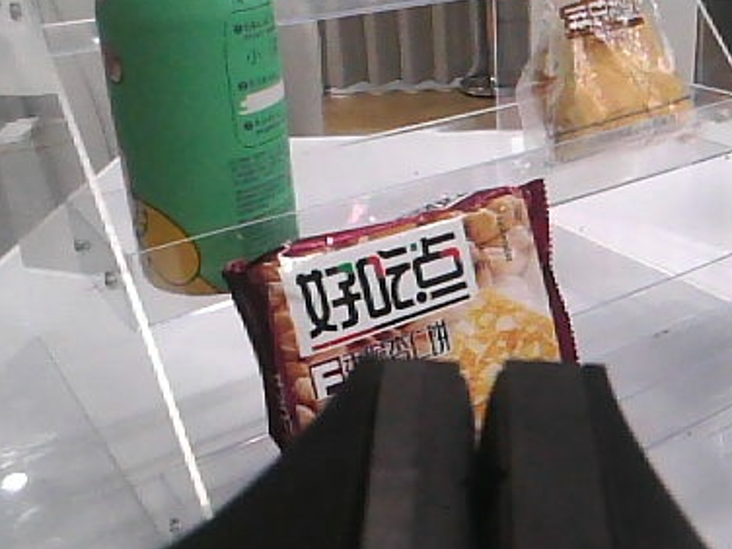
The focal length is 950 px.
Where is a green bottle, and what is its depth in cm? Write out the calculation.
Position in the image: (189, 59)
Opposite edges: (101, 48), (278, 26)
Apparent size = sqrt((278 - 101)^2 + (48 - 26)^2) = 178 px
Physical size ≈ 6.5 cm
Distance = focal length * physical size / apparent size = 950 * 6.5 / 178 = 34.7 cm
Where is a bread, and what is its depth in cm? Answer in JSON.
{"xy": [610, 71], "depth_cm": 49.4}
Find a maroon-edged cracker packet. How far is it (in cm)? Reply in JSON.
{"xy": [415, 304], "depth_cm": 37.3}
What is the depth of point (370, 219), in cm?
39.4
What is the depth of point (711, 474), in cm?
42.6
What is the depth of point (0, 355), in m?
0.55
